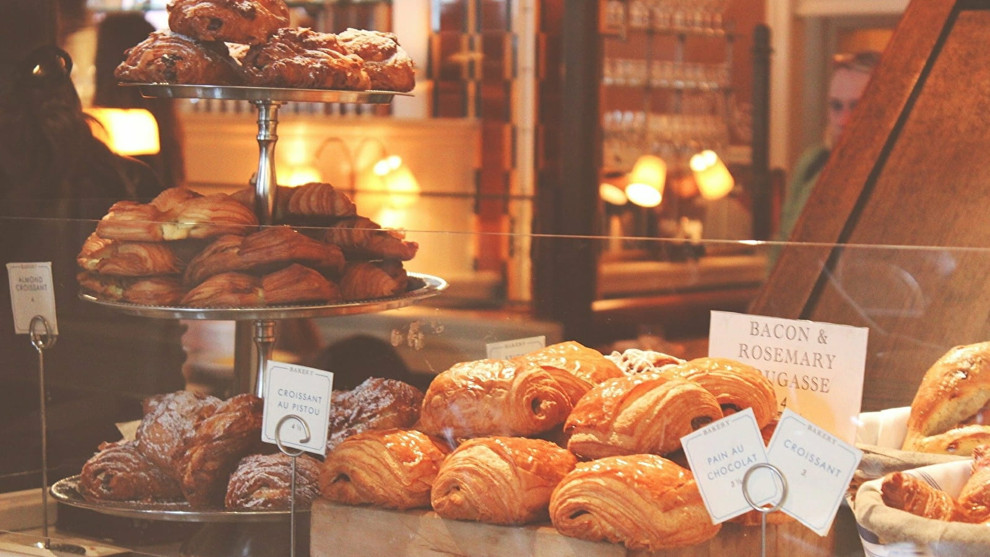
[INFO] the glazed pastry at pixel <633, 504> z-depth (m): 1.11
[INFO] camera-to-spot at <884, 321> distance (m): 1.17
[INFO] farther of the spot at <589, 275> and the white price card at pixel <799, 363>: spot at <589, 275>
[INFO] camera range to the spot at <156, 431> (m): 1.40
